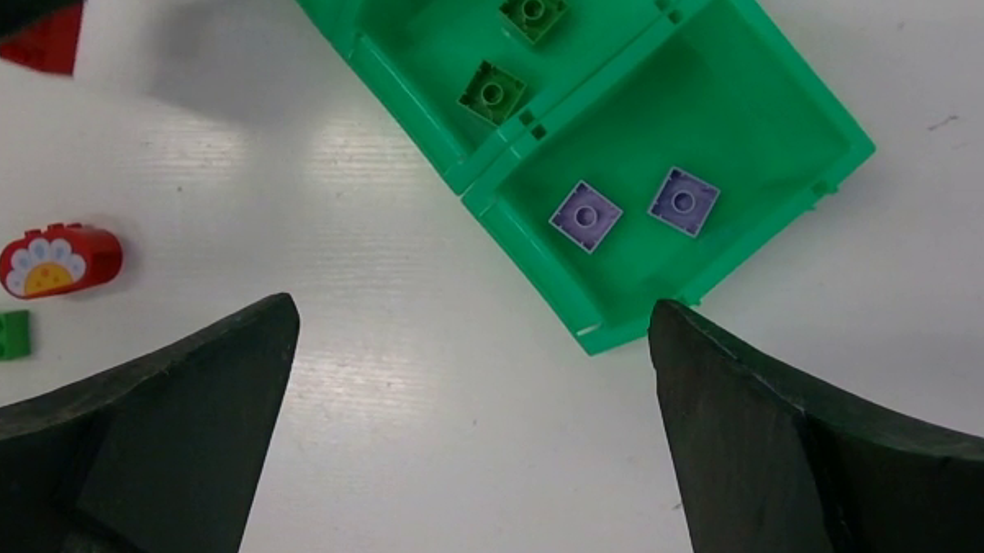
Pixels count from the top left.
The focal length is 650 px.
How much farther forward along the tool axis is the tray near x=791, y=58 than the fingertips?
That'd be 7in.

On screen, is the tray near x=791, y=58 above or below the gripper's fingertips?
In the picture, the tray near x=791, y=58 is above the gripper's fingertips.

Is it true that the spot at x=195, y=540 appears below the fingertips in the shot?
Yes.

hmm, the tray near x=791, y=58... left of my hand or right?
Right, no doubt.

